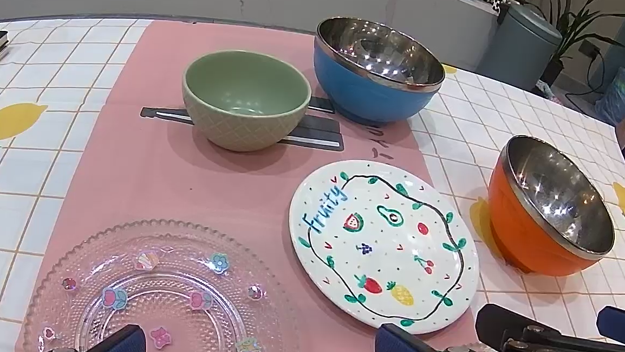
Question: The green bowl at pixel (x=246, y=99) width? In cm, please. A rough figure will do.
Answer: Looks like 10 centimeters.

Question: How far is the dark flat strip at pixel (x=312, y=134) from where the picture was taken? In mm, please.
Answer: About 355 millimeters.

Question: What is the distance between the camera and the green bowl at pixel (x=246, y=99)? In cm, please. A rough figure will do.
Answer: 34 centimeters or so.

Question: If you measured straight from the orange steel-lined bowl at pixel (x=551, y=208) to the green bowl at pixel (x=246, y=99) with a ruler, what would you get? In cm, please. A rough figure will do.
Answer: About 29 centimeters, straight-line.

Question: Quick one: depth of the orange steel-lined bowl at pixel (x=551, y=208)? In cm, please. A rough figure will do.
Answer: 28 centimeters from the camera.

